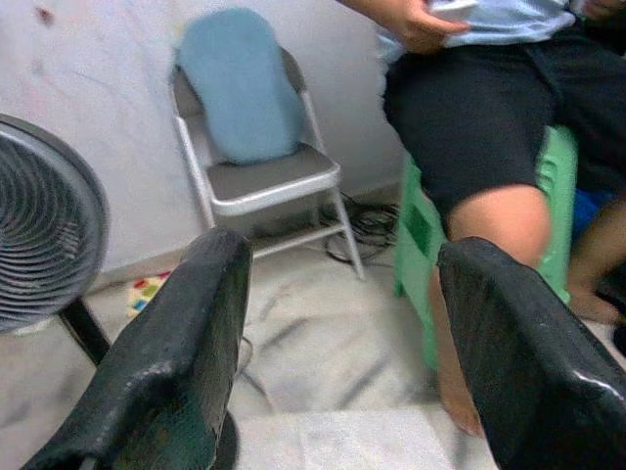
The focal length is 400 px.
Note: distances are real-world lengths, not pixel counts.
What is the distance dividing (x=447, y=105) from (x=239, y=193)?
59.1 cm

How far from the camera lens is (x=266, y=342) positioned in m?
1.11

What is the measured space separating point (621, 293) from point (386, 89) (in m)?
0.77

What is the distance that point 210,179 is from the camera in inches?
45.54

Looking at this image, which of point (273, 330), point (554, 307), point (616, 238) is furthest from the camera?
point (273, 330)

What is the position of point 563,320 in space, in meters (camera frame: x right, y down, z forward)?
(0.041, 0.014, 0.064)

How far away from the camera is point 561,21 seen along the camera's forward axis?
661 millimetres

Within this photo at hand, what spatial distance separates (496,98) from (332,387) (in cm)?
72.2

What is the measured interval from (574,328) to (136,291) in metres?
1.47

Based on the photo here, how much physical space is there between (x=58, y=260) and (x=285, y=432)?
2.097ft

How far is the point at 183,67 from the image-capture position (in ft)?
3.71

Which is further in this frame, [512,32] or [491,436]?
[512,32]

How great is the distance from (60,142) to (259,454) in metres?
0.73

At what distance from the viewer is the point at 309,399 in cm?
95.1

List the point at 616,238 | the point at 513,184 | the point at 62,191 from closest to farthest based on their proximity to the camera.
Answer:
the point at 62,191
the point at 513,184
the point at 616,238

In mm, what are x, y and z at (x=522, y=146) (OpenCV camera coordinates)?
(307, -124, 573)

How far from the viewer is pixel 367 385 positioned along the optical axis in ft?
3.14

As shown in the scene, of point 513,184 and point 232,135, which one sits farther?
point 232,135

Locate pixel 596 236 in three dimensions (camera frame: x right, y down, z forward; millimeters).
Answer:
(649, 9, 901)

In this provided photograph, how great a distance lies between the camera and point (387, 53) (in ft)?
2.47

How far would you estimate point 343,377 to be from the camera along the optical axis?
0.98 metres

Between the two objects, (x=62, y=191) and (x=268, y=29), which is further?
(x=268, y=29)

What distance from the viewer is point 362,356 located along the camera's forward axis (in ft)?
3.36
